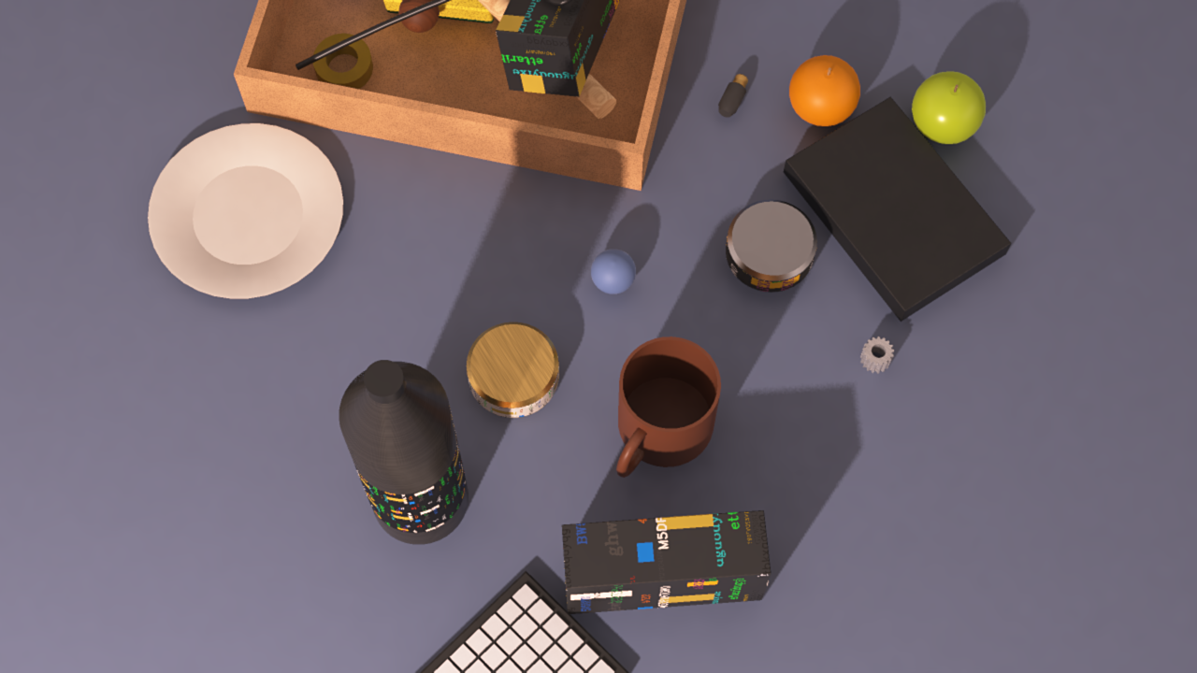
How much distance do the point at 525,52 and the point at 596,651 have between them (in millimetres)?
547

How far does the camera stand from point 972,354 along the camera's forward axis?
1.714 meters

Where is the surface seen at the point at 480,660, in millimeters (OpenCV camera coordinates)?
(-103, 283, 1591)

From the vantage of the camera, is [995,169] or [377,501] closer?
[377,501]

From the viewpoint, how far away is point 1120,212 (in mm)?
1770

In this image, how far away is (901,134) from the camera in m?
1.771

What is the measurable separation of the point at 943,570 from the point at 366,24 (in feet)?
2.577

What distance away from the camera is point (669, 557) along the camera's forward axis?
1.543m

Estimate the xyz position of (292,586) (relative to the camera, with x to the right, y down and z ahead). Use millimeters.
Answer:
(-274, 224, 1630)

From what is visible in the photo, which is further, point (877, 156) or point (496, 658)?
point (877, 156)

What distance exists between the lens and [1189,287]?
1740mm

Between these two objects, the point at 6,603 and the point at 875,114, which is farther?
the point at 875,114

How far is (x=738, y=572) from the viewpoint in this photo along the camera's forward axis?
153.8cm

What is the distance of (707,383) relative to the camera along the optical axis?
65.12 inches

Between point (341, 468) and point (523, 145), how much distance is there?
0.353m

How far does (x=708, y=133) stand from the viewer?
5.910 feet

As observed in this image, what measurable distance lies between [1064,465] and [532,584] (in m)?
0.501
